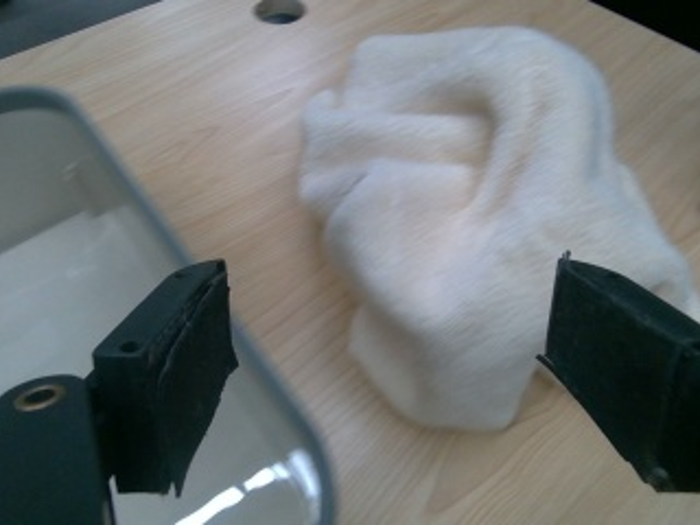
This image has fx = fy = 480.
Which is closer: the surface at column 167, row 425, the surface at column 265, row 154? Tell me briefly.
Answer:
Looks like the surface at column 167, row 425.
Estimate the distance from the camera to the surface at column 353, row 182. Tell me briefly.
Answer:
Estimated at 24.1 cm.
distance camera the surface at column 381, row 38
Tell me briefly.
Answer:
I'd say 29.8 cm.
